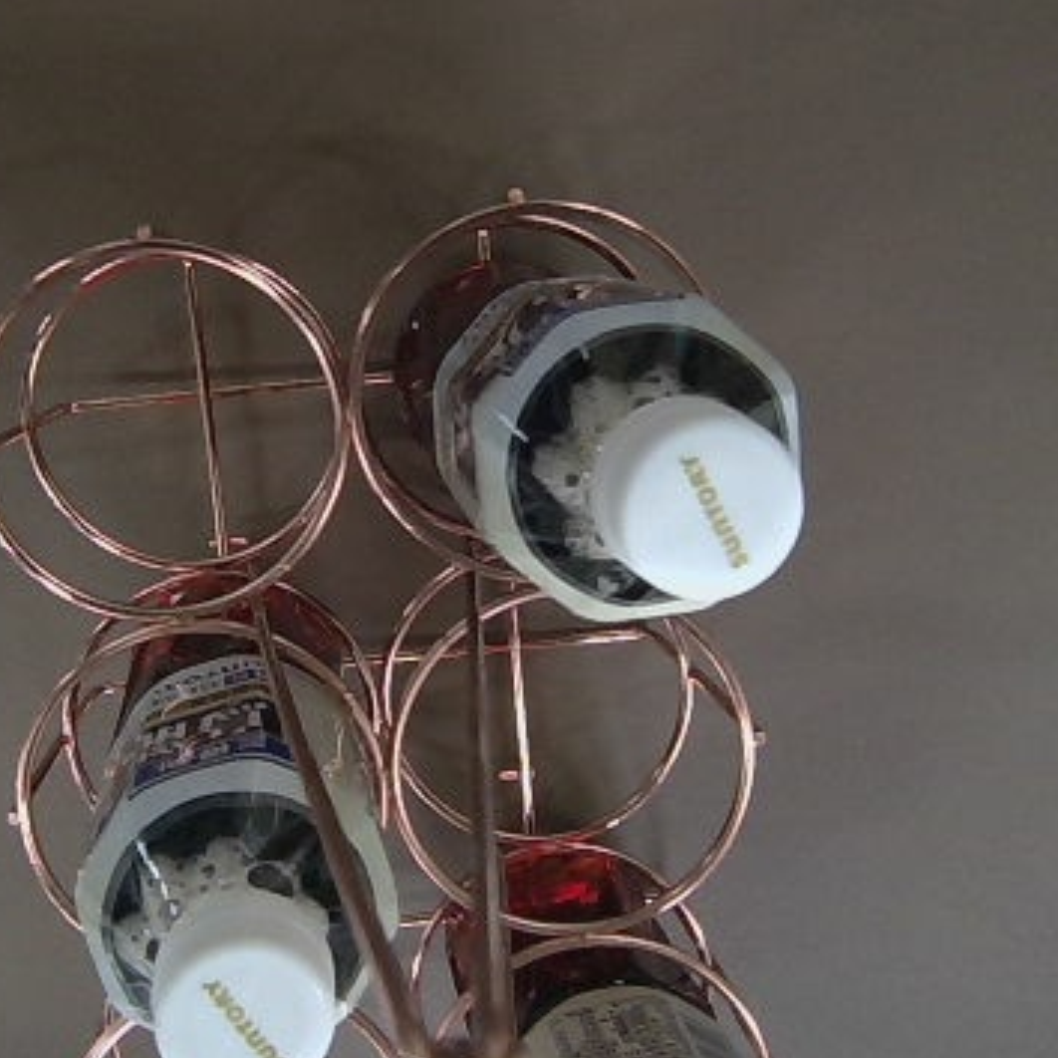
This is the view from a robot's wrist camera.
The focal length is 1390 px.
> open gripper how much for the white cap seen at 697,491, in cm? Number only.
3.6
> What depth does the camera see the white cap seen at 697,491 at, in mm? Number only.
228
